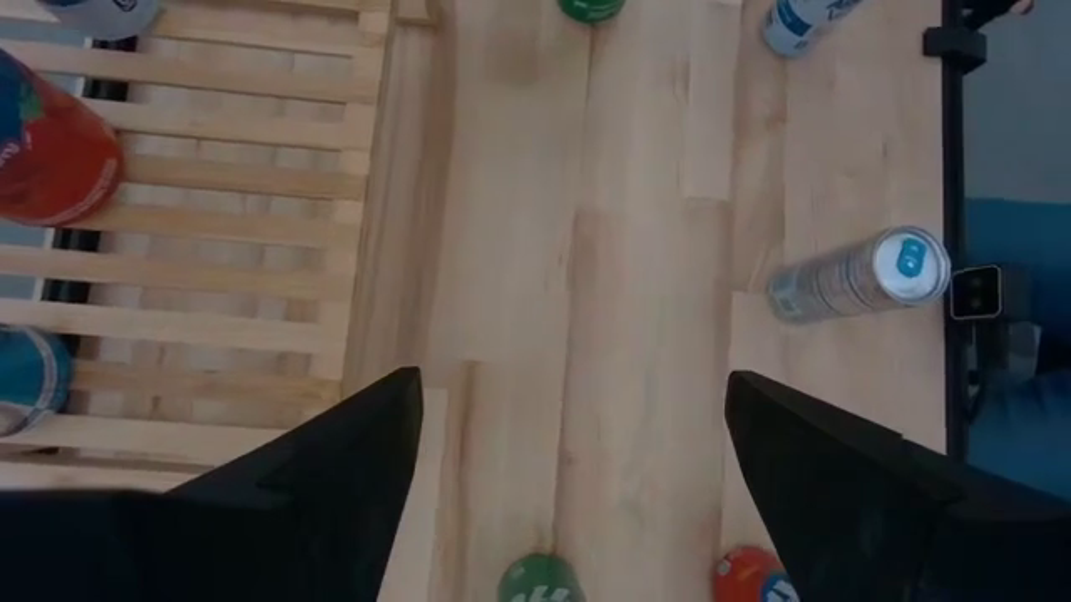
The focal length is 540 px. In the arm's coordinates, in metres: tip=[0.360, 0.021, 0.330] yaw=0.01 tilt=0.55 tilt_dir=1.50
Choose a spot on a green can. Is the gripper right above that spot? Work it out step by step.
Green can: at (541, 577)
Going straight down, the gripper lands at: (533, 413)
Error right in the picture ≈ 0.005 m
Error up in the picture ≈ -0.113 m
Picture right, in the arm's axes = (cos(yaw), sin(yaw)) = (cos(0.01), sin(0.01)) = (1.000, 0.010)
Picture up, in the arm's axes = (-sin(yaw), cos(yaw)) = (-0.010, 1.000)
Move = error right × picture right + error up × picture up = 0.005 × (1.000, 0.010) + (-0.113) × (-0.010, 1.000) = (0.006, -0.113) m
Target = tip + move = (0.360, 0.021) + (0.006, -0.113) = (0.366, -0.092) m
Distance to move = √(0.006² + (-0.113)²) = 0.113 m
Lined up (within 0.02 m)? 0.113 ≥ 0.02, so no
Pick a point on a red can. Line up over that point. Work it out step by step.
Red can: at (61, 151)
Going straight down, the gripper lands at: (533, 413)
Error right in the picture ≈ -0.213 m
Error up in the picture ≈ 0.110 m
Picture right, in the arm's axes = (cos(yaw), sin(yaw)) = (cos(0.01), sin(0.01)) = (1.000, 0.010)
Picture up, in the arm's axes = (-sin(yaw), cos(yaw)) = (-0.010, 1.000)
Move = error right × picture right + error up × picture up = -0.213 × (1.000, 0.010) + 0.110 × (-0.010, 1.000) = (-0.214, 0.108) m
Target = tip + move = (0.360, 0.021) + (-0.214, 0.108) = (0.146, 0.129) m
Distance to move = √((-0.214)² + 0.108²) = 0.240 m
Lined up before the move (within 0.02 m)? 0.240 ≥ 0.02, so no
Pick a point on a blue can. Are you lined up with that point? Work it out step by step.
Blue can: at (35, 358)
Going straight down, the gripper lands at: (533, 413)
Error right in the picture ≈ -0.230 m
Error up in the picture ≈ 0.022 m
Picture right, in the arm's axes = (cos(yaw), sin(yaw)) = (cos(0.01), sin(0.01)) = (1.000, 0.010)
Picture up, in the arm's axes = (-sin(yaw), cos(yaw)) = (-0.010, 1.000)
Move = error right × picture right + error up × picture up = -0.230 × (1.000, 0.010) + 0.022 × (-0.010, 1.000) = (-0.230, 0.020) m
Target = tip + move = (0.360, 0.021) + (-0.230, 0.020) = (0.130, 0.041) m
Distance to move = √((-0.230)² + 0.020²) = 0.231 m
Lined up (within 0.02 m)? 0.231 ≥ 0.02, so no
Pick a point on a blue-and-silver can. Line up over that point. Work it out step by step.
Blue-and-silver can: at (882, 275)
Going straight down, the gripper lands at: (533, 413)
Error right in the picture ≈ 0.214 m
Error up in the picture ≈ 0.084 m
Picture right, in the arm's axes = (cos(yaw), sin(yaw)) = (cos(0.01), sin(0.01)) = (1.000, 0.010)
Picture up, in the arm's axes = (-sin(yaw), cos(yaw)) = (-0.010, 1.000)
Move = error right × picture right + error up × picture up = 0.214 × (1.000, 0.010) + 0.084 × (-0.010, 1.000) = (0.213, 0.086) m
Target = tip + move = (0.360, 0.021) + (0.213, 0.086) = (0.573, 0.107) m
Distance to move = √(0.213² + 0.086²) = 0.230 m
Lined up before the move (within 0.02 m)? 0.230 ≥ 0.02, so no
